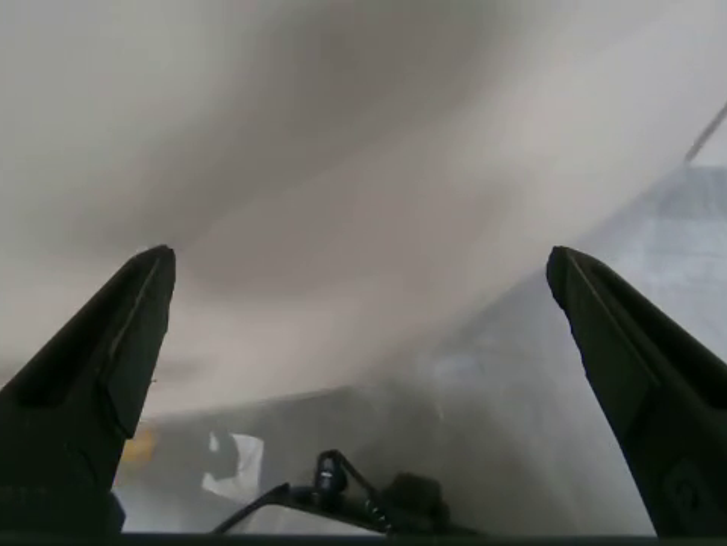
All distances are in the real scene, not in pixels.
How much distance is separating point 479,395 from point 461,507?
0.480 ft

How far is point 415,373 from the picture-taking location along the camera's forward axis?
27.40 inches

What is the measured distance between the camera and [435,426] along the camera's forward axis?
0.677m

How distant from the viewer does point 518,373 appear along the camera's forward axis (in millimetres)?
652

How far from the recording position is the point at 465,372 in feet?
2.215

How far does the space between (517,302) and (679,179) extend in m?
0.239

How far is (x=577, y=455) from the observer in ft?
2.022

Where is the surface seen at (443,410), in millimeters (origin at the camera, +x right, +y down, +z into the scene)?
(106, 185, 677)

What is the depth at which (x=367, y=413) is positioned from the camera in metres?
0.711

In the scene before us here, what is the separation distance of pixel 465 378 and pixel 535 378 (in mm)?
87

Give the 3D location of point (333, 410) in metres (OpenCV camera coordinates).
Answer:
(-0.044, 0.201, 0.724)

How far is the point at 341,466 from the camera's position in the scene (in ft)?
1.660

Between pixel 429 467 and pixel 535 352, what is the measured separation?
8.17 inches

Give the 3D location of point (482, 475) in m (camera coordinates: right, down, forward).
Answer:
(0.152, 0.261, 0.649)

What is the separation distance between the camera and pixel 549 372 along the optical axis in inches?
25.24

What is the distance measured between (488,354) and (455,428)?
108mm

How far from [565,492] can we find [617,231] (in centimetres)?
32.7

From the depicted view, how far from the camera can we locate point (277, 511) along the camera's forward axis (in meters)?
0.473
